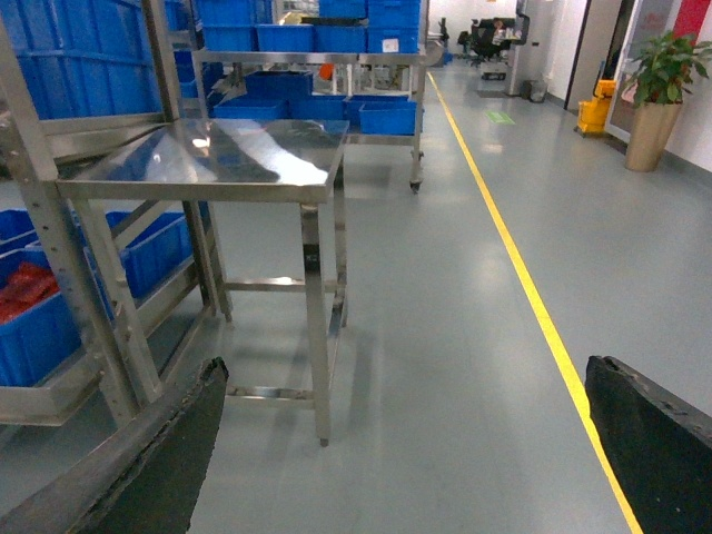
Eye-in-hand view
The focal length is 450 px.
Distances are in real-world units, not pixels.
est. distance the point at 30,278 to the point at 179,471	152 centimeters
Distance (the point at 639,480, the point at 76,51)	137 centimeters
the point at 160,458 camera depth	7 centimeters
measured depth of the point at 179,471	8 centimeters
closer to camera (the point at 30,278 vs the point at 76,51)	the point at 76,51
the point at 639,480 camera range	8 centimeters
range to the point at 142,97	135 centimeters
